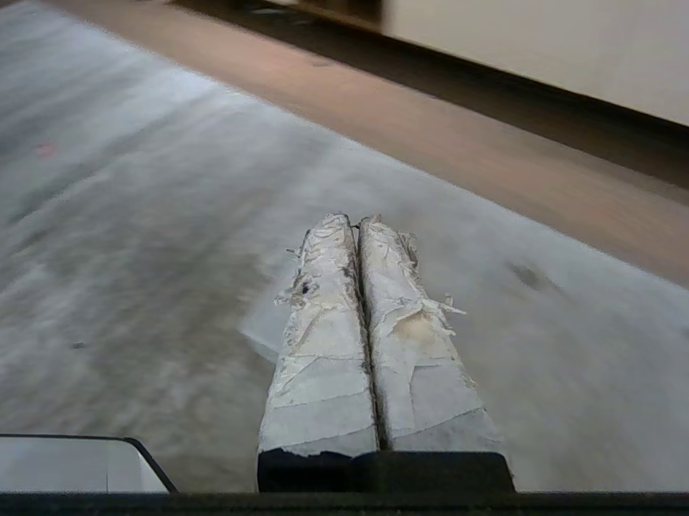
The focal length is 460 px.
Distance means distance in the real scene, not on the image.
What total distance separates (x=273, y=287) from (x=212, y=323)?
0.430 feet

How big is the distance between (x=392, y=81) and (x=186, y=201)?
73.2cm

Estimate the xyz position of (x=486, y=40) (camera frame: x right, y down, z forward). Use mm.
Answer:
(361, -554, 1200)

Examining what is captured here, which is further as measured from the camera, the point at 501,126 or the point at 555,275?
the point at 501,126

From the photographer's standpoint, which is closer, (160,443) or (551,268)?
(160,443)

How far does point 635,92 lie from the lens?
3.542 feet

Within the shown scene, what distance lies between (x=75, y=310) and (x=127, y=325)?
11.8cm

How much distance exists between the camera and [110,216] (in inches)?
39.80

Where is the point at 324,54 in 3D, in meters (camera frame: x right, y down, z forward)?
(-0.068, -0.665, 1.508)

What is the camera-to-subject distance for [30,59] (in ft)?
4.894

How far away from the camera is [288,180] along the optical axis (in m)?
1.086

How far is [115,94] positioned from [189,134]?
350mm

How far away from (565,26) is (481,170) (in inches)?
14.31

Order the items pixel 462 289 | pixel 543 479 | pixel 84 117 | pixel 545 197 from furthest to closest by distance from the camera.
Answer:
1. pixel 84 117
2. pixel 545 197
3. pixel 462 289
4. pixel 543 479

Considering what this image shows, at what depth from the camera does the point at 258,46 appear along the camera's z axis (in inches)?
60.83

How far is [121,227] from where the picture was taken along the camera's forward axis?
0.988 metres

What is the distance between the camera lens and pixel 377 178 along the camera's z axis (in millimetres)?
1094

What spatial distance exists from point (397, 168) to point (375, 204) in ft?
0.476

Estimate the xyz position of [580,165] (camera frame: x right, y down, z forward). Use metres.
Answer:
(0.559, -0.220, 1.130)

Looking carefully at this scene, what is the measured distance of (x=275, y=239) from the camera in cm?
96.4

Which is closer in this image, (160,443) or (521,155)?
(160,443)

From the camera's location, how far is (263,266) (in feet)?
3.012

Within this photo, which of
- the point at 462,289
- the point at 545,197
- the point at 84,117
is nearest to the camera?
the point at 462,289
